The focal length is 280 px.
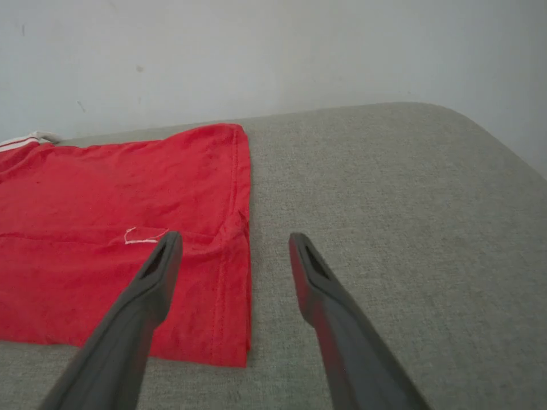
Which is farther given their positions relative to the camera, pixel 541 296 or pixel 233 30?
pixel 233 30

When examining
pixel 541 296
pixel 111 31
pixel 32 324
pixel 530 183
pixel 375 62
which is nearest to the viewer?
pixel 32 324

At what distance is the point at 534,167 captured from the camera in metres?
0.648

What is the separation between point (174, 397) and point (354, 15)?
484 mm

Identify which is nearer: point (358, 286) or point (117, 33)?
point (358, 286)

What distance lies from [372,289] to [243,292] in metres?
0.079

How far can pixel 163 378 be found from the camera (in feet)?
0.462

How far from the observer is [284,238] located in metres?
0.206

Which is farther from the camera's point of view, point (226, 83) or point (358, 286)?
point (226, 83)

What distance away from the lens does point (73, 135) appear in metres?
0.485

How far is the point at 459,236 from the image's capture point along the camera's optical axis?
21.3 centimetres

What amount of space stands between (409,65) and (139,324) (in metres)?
0.536

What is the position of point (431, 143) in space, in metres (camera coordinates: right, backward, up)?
(0.165, -0.315, 0.064)

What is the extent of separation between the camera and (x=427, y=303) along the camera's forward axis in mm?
174

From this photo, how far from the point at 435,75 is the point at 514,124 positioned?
213 millimetres

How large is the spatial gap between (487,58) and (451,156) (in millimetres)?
301

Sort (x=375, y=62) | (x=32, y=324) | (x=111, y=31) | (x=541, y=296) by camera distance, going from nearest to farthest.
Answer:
1. (x=32, y=324)
2. (x=541, y=296)
3. (x=111, y=31)
4. (x=375, y=62)

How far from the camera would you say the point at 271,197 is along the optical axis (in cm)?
23.9

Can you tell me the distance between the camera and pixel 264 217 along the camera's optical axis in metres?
0.221

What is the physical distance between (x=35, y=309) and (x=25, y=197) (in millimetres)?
141

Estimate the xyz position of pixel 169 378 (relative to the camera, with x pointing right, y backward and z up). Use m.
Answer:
(-0.054, -0.141, -0.092)

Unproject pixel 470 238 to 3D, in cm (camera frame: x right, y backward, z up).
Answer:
(13.7, -21.1, -2.4)

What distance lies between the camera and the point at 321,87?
47.9 centimetres
